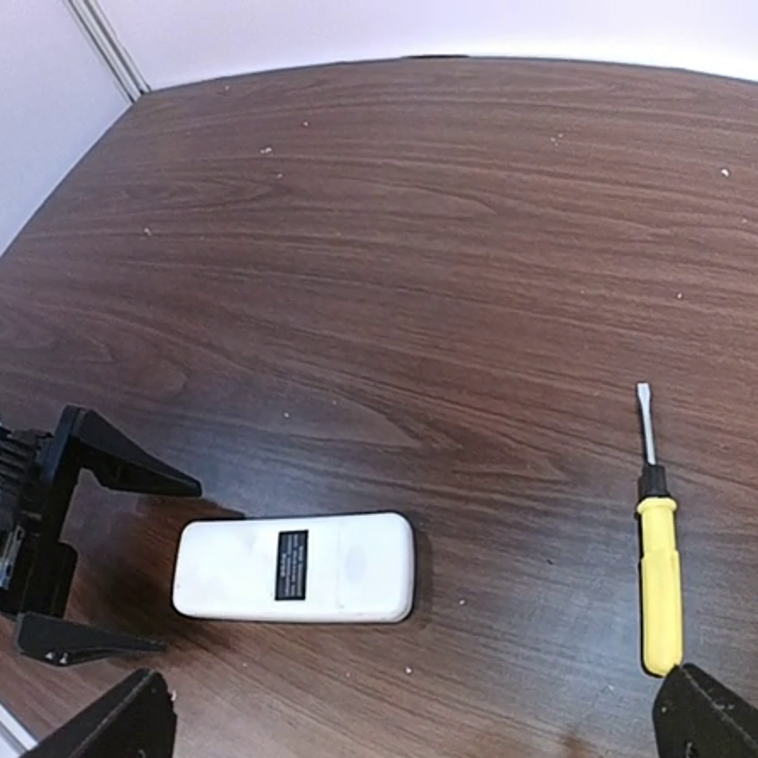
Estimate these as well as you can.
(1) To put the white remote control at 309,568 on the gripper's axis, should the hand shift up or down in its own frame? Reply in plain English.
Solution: It's down in the gripper's frame.
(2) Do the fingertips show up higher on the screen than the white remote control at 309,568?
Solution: No.
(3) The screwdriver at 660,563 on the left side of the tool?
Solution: no
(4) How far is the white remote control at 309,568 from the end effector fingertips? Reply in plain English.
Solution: 19.2 cm.
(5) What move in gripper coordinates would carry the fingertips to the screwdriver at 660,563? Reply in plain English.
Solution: Shift 11.3 cm to the right, 7.5 cm down and 12.6 cm forward.
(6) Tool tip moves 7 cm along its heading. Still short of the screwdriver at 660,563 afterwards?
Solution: yes
